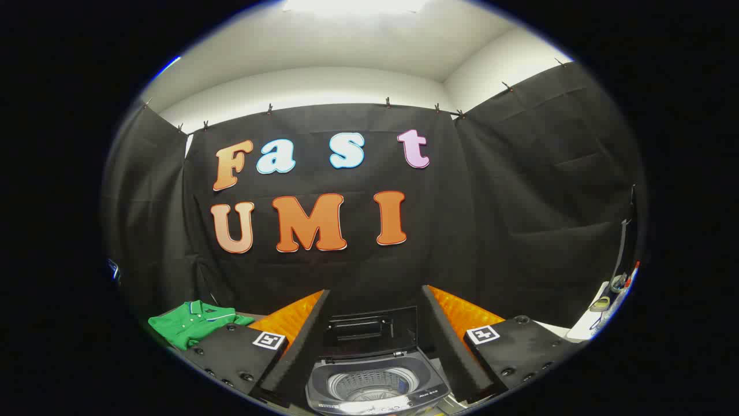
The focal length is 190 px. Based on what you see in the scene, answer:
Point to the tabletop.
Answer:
(554, 330)

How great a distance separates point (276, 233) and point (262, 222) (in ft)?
0.371

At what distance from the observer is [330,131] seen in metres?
1.025

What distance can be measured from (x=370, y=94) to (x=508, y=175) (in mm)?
1328

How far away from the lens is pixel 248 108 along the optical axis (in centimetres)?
105.0

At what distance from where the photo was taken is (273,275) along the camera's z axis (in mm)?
917

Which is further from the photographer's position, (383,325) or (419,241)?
(419,241)

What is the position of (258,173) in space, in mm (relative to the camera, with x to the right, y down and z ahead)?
(-676, -283, 934)

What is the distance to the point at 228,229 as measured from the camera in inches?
35.03

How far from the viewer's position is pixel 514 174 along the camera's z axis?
85.0cm

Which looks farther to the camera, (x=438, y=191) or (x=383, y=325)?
(x=438, y=191)

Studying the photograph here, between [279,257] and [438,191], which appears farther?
[438,191]

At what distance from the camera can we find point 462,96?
137.3 cm

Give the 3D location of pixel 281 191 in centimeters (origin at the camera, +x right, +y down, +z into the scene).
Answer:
(-50.9, -15.2, 94.0)

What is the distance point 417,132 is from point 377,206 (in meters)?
0.660

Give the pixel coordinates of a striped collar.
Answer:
(196, 307)

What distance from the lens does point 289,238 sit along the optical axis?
36.46 inches

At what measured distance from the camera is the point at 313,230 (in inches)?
37.12

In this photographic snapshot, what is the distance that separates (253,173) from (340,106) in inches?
29.79

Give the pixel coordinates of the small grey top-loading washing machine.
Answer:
[374,387]
